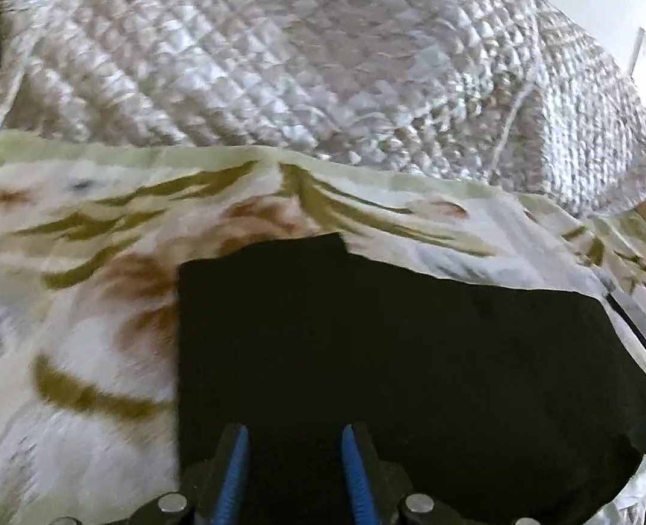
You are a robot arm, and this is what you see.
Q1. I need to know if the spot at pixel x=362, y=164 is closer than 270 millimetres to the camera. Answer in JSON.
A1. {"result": false}

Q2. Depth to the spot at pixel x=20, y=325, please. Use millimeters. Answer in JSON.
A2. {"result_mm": 155}

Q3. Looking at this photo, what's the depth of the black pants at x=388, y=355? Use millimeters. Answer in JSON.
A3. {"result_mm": 186}

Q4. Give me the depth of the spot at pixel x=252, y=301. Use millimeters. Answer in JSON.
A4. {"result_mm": 202}

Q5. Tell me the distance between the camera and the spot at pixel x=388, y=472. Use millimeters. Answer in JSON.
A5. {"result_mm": 85}

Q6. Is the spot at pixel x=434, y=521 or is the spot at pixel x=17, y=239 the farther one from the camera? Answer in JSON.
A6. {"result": "spot at pixel x=17, y=239"}

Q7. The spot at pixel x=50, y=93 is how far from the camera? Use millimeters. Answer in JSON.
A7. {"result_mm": 360}

